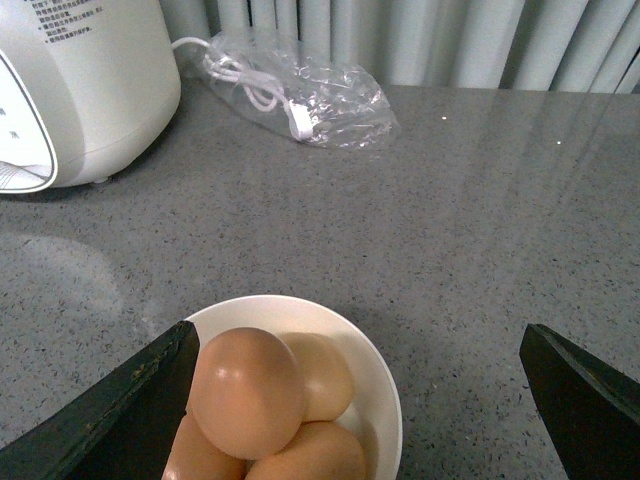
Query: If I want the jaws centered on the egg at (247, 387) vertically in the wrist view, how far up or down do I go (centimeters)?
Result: down 3.7 cm
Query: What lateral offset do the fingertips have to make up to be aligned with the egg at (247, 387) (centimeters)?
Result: left 3.2 cm
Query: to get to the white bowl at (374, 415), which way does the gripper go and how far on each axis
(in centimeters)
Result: right 1.6 cm / down 8.3 cm / forward 3.8 cm
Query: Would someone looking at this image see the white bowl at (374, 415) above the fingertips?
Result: no
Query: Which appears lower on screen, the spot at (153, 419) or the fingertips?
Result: the spot at (153, 419)
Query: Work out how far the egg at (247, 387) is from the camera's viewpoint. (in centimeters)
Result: approx. 13.2 cm
